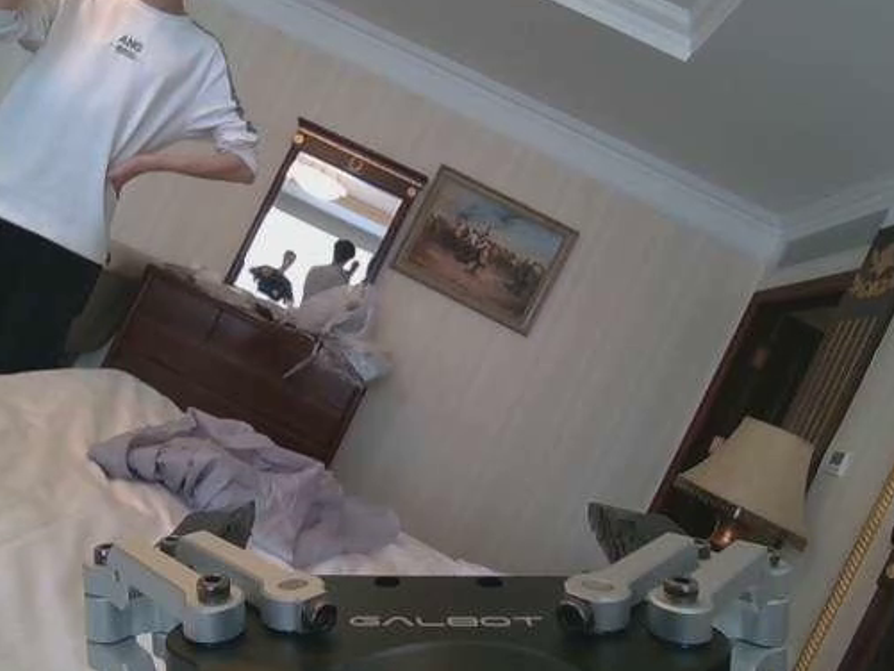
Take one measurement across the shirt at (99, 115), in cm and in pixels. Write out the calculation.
True size: about 58.7 cm
Opposite edges: (45, 237), (149, 6)
Size in pixels = sqrt((149 - 45)^2 + (237 - 6)^2) = 253 px
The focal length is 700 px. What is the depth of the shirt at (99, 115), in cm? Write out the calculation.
Depth = focal length * true size / size in pixels = 700 * 58.7 / 253 = 162.4 cm
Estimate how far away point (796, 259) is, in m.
3.282
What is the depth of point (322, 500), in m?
1.347
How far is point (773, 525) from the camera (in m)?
2.138
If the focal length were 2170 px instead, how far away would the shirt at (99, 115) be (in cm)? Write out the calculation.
Depth = focal length * true size / size in pixels = 2170 * 58.7 / 253 = 503.5 cm
